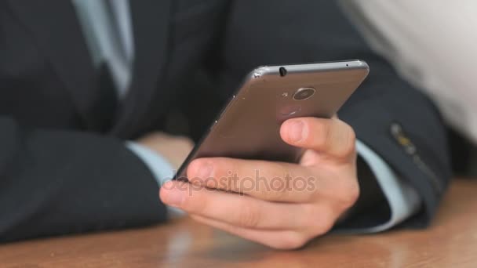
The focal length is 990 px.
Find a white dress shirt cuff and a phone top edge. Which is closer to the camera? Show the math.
White dress shirt cuff: pixel (390, 190), depth ~ 70.9 cm
Phone top edge: pixel (309, 67), depth ~ 56.1 cm
Compare the depths: 56.1 < 70.9
Closer: phone top edge
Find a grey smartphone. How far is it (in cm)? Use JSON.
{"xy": [275, 109], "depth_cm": 58.9}
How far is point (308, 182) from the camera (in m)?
0.64
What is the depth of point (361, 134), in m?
0.71
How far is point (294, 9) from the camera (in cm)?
87.2
